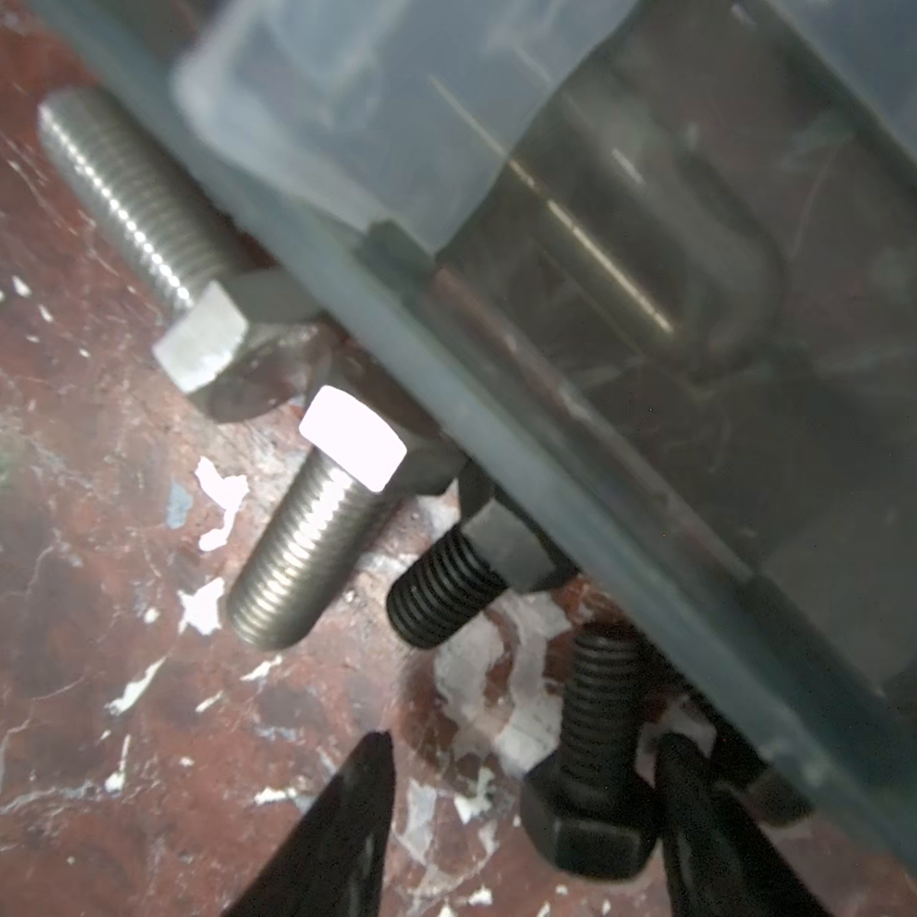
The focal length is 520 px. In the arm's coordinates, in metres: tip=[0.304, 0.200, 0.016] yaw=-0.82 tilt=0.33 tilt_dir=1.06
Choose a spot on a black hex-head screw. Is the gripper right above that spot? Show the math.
Black hex-head screw: at (591, 807)
Going straight down, the gripper lands at: (517, 729)
Offset right in the image: about 0.014 m
Offset up in the image: about -0.001 m
Image right, in the arm's axes = (cos(yaw), sin(yaw)) = (cos(-0.82), sin(-0.82)) = (0.682, -0.731)
Image up, in the arm's axes = (-sin(yaw), cos(yaw)) = (0.731, 0.682)
Move = offset right * image right + offset up * image up = 0.014 * (0.682, -0.731) + (-0.001) * (0.731, 0.682) = (0.009, -0.011) m
Target = tip + move = (0.304, 0.200) + (0.009, -0.011) = (0.313, 0.189) m
Distance to move = sqrt(0.009^2 + (-0.011)^2) = 0.014 m
Lined up (within 0.02 m)? 0.014 < 0.02, so yes
